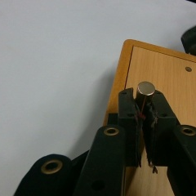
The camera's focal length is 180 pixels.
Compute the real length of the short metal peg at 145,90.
about 1.2 cm
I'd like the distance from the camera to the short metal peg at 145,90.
about 8.5 cm
